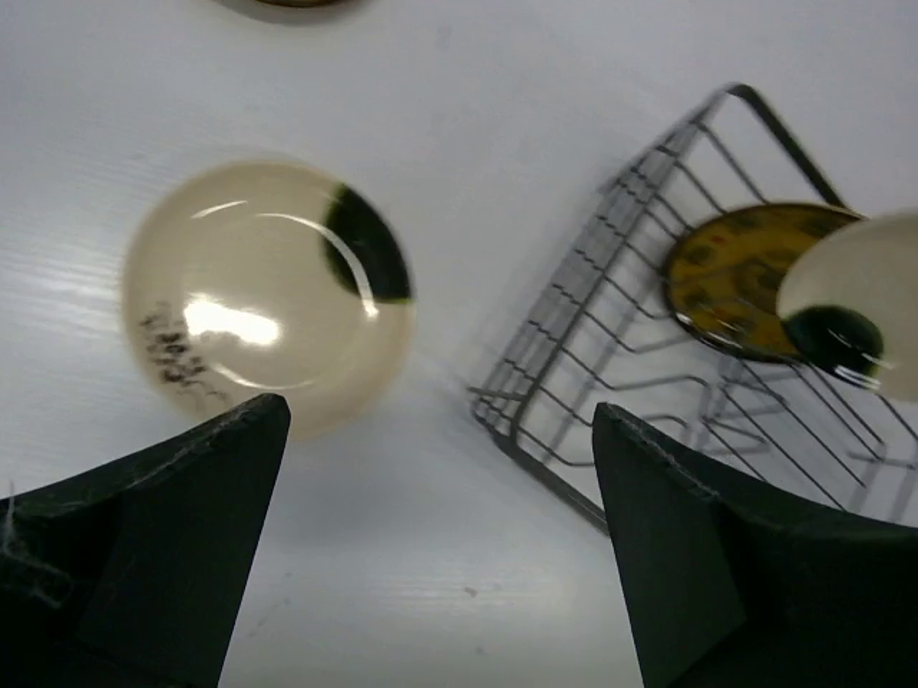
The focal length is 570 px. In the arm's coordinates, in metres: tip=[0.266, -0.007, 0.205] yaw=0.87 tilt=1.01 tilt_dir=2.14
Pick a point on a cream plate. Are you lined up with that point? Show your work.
Cream plate: pixel (267, 295)
Spot straight below the gripper: (309, 395)
Error right in the picture ≈ -0.024 m
Error up in the picture ≈ 0.055 m
Picture right, in the arm's axes = (cos(yaw), sin(yaw)) = (cos(0.87), sin(0.87)) = (0.645, 0.764)
Picture up, in the arm's axes = (-sin(yaw), cos(yaw)) = (-0.764, 0.645)
Move = error right · picture right + error up · picture up = -0.024 · (0.645, 0.764) + 0.055 · (-0.764, 0.645) = (-0.058, 0.017) m
Goal = tip + move = (0.266, -0.007) + (-0.058, 0.017) = (0.208, 0.010) m
Length of the move = √((-0.058)² + 0.017²) = 0.060 m
Lined up (within 0.02 m)? 0.060 ≥ 0.02, so no
